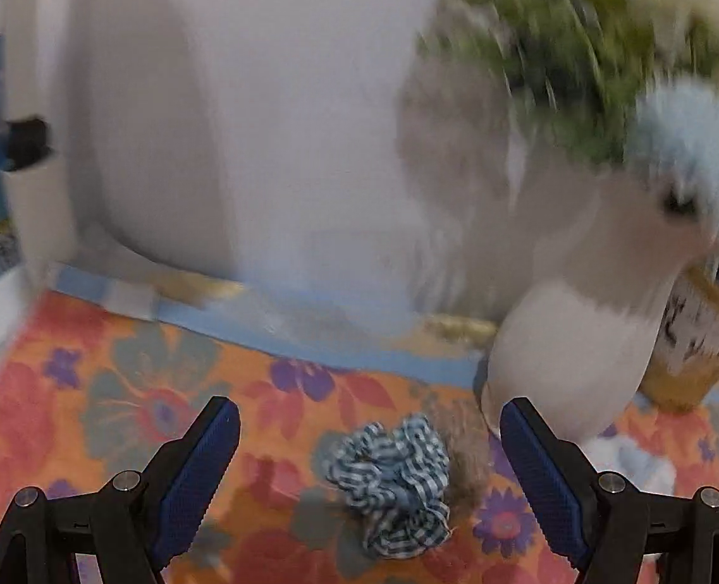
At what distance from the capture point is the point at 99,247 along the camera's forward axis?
0.809 ft

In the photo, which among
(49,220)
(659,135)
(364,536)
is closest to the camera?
(659,135)

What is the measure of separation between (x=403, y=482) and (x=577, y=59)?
0.201 m

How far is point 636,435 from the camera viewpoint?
22.3 centimetres

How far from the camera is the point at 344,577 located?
0.139 metres

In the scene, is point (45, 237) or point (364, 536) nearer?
point (364, 536)

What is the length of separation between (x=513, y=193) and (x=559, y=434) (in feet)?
0.508

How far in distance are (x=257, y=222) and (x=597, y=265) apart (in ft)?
0.701

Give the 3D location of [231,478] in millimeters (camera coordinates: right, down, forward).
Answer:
(-63, 90, 167)

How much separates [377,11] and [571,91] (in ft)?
0.382

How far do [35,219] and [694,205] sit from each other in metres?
0.346

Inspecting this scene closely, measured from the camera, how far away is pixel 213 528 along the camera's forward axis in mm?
144

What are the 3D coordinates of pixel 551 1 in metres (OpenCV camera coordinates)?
(0.090, -0.138, 0.129)

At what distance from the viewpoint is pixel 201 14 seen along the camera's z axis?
0.178 m

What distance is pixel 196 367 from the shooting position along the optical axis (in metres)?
0.209

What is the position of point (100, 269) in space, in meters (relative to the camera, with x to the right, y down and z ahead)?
(-0.183, -0.016, 0.231)

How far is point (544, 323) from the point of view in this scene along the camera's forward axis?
0.569 feet

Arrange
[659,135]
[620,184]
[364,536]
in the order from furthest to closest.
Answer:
[364,536], [620,184], [659,135]

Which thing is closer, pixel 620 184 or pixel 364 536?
pixel 620 184

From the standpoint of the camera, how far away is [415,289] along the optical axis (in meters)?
0.291

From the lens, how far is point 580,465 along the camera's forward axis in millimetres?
74

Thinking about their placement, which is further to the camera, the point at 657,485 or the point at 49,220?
the point at 49,220

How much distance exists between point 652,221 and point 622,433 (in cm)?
18.5
